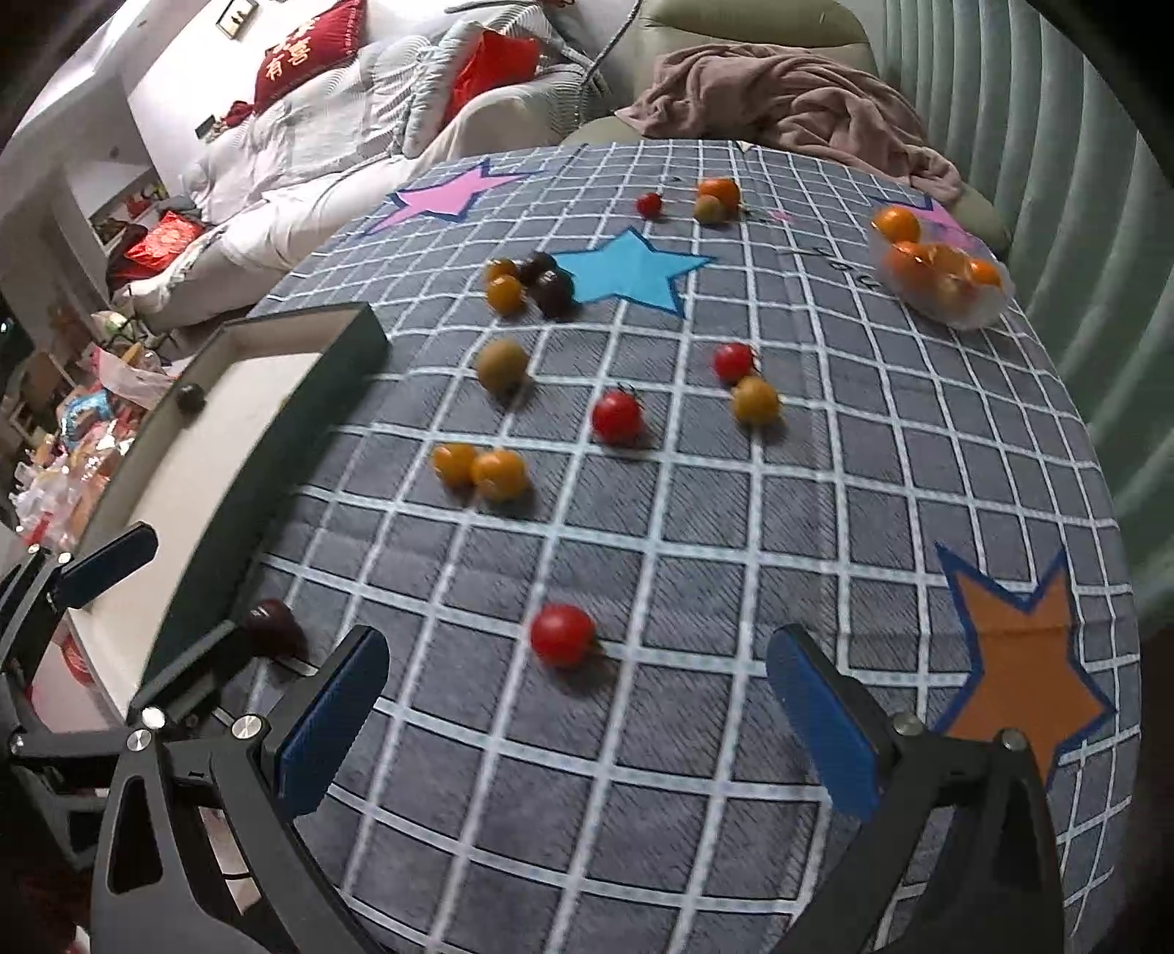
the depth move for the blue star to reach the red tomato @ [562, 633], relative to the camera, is closer
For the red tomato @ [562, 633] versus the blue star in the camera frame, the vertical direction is down.
